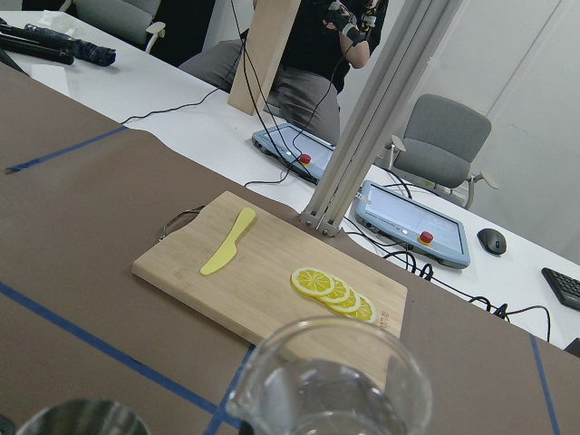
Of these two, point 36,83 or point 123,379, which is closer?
point 123,379

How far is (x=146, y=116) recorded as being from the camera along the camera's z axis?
107.3cm

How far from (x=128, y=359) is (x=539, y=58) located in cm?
245.7

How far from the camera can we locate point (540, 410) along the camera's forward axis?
1.843 feet

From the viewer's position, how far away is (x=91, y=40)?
4.457ft

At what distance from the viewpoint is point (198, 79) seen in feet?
4.711

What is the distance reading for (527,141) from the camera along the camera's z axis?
2.341 m

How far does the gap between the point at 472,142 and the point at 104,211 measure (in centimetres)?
212.8

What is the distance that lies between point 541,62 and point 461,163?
0.638 m

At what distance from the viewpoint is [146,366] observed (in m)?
0.409

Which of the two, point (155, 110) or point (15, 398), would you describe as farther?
point (155, 110)

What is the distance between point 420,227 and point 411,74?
0.554 metres

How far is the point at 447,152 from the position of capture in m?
2.279

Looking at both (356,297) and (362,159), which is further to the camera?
(362,159)

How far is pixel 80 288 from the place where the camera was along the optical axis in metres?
0.454

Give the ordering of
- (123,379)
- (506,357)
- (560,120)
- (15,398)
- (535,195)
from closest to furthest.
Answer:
(15,398), (123,379), (506,357), (560,120), (535,195)

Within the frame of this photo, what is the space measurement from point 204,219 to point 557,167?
2408 mm

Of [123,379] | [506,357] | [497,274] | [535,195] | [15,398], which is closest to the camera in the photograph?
[15,398]

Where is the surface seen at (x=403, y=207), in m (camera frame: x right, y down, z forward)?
(0.299, -0.022, 1.111)

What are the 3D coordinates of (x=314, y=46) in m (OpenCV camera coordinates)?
(0.089, -0.632, 1.563)

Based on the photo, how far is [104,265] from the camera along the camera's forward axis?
49.2cm

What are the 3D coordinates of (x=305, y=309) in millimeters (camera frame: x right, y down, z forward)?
(19, 118, 528)

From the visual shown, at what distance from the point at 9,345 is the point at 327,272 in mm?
384
